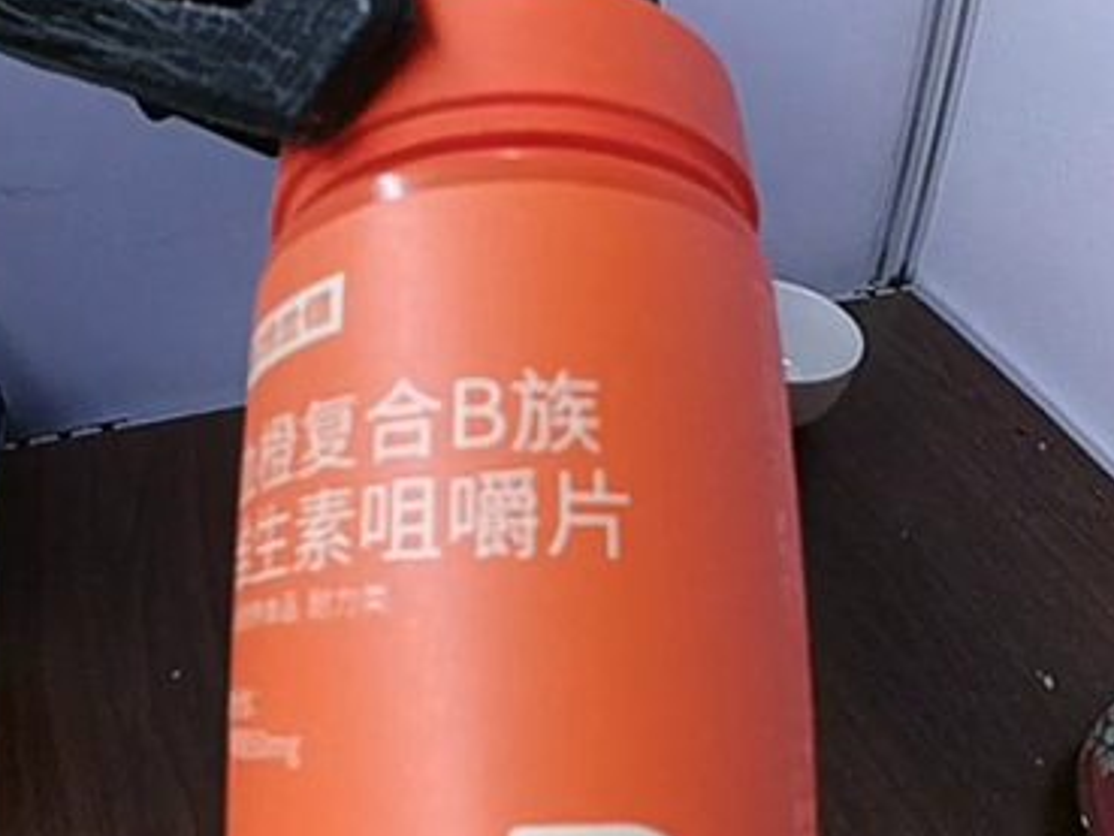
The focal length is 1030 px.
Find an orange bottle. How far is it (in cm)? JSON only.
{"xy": [526, 777], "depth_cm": 6.5}
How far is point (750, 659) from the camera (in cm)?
7.4
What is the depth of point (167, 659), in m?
0.480
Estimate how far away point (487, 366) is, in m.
0.075
